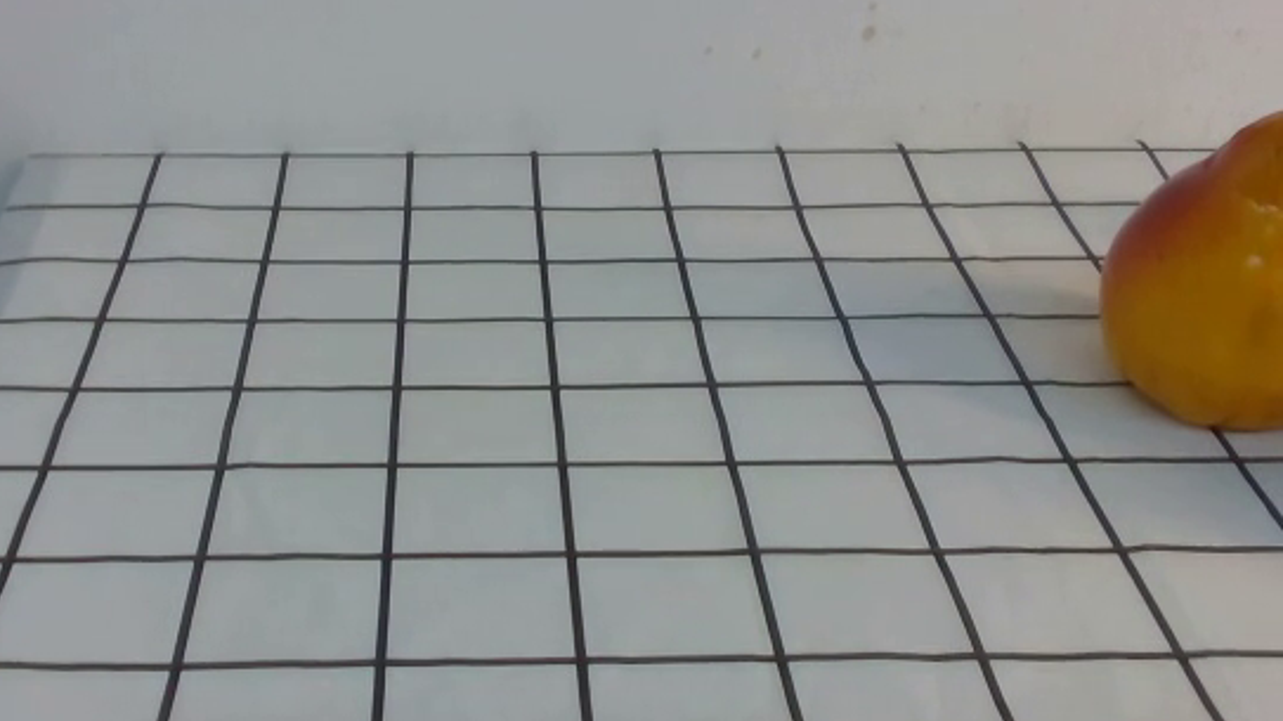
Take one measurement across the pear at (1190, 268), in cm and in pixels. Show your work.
Physical size ≈ 7.1 cm
Endpoints: (1190, 169), (1190, 421)
Size in the image = 421 - 169 = 252 px
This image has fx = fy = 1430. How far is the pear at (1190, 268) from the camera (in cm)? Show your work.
Depth = focal length · physical size / size in the image = 1430 · 7.1 / 252 = 40.3 cm
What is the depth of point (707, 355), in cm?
44.8
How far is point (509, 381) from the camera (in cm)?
43.4
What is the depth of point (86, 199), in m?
0.52
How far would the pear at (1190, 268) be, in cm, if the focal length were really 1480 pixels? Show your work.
Depth = focal length · physical size / size in the image = 1480 · 7.1 / 252 = 41.7 cm
